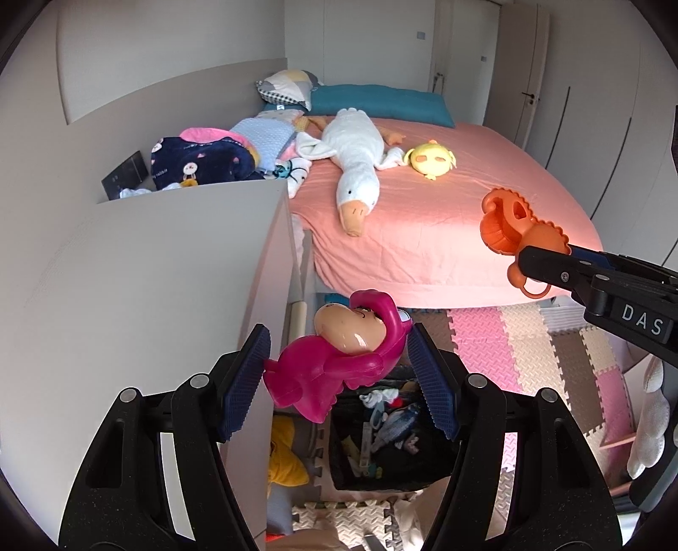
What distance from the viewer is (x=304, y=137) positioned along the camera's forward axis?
98.8 centimetres

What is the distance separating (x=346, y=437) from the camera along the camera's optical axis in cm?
72.0

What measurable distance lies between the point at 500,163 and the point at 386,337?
157.1 centimetres

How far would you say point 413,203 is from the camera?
862 mm

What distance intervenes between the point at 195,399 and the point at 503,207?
0.627ft

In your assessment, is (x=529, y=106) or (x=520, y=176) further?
(x=529, y=106)

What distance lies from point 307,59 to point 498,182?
90.98 inches

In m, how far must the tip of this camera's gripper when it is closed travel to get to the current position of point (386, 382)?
0.722

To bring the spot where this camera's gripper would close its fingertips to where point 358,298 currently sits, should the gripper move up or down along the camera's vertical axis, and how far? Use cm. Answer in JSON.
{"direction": "up", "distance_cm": 2.3}

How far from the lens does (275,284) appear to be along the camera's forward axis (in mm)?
356

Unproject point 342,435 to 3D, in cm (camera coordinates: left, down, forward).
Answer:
(-0.6, 53.4, 72.7)

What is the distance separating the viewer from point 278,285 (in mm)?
378

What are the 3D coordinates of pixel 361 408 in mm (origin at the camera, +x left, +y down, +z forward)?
(-70, 455, 775)

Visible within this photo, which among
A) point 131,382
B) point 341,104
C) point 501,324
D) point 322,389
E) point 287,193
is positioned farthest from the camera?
point 341,104

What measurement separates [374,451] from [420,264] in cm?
66.0

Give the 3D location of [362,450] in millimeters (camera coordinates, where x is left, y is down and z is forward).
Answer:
(-70, 571, 685)

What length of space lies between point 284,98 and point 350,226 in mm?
1315

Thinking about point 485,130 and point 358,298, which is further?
point 485,130

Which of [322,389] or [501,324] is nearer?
[322,389]

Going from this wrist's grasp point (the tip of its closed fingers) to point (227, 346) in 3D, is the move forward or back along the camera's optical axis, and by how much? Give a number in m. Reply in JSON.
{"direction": "forward", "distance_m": 0.076}

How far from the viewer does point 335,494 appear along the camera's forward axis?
0.610 metres

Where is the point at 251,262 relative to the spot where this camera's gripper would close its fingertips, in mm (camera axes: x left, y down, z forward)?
(96, -43, 145)

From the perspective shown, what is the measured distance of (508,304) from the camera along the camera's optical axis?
106.6cm

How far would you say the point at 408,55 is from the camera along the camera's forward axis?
2.029 m

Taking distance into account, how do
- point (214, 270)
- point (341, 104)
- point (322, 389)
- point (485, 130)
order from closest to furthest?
1. point (322, 389)
2. point (214, 270)
3. point (341, 104)
4. point (485, 130)

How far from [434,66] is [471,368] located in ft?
9.668

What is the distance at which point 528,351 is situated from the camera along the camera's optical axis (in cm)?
93.1
